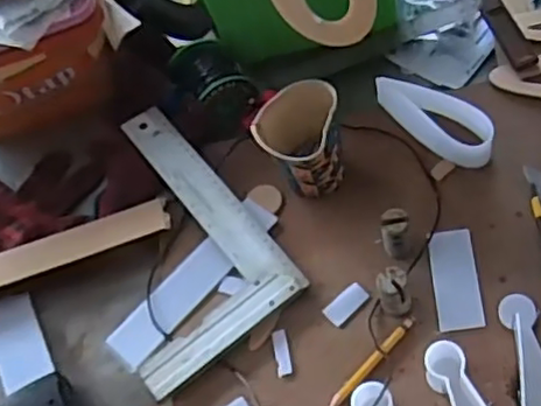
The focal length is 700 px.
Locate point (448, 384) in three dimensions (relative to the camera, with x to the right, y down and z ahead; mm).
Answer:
(136, 138, 528)

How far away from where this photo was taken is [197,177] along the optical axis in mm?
701

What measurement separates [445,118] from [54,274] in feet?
1.26

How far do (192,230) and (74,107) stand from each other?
20.0cm

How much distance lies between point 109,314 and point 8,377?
8.7 centimetres

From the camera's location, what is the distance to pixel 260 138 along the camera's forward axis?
2.025ft

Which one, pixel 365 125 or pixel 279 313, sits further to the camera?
pixel 365 125

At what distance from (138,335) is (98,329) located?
4.9 centimetres

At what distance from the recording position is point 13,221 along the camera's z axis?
74.0 cm

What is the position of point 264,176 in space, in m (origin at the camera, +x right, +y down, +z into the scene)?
(-0.002, -0.026, 0.697)

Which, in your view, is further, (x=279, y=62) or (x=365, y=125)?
(x=279, y=62)

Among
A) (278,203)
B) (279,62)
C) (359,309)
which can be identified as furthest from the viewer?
(279,62)

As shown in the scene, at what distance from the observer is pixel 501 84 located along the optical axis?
0.68m

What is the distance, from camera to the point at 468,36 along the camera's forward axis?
738 mm

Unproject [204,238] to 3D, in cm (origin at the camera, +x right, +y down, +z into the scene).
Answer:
(-5.4, 3.1, 67.5)

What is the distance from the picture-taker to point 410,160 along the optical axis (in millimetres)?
672

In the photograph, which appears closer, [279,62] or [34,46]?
[34,46]

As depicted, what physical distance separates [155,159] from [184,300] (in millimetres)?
146

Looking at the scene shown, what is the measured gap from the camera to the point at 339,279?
2.061ft

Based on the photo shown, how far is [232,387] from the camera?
1.986 feet

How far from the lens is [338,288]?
0.62 metres

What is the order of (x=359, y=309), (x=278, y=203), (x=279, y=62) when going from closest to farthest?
1. (x=359, y=309)
2. (x=278, y=203)
3. (x=279, y=62)

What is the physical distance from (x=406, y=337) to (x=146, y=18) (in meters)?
0.42
